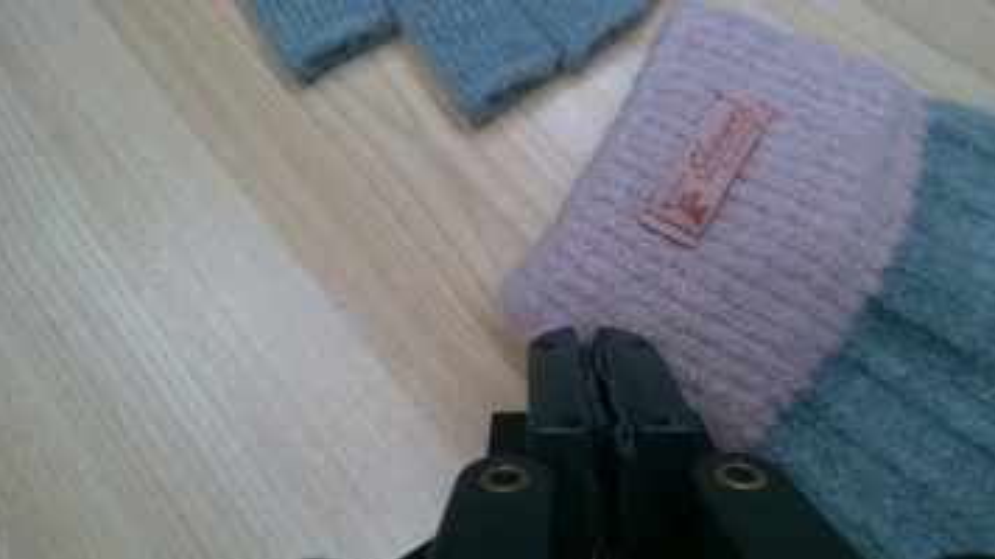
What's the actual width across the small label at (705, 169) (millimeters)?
12 mm
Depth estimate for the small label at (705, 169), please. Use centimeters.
12.7 cm
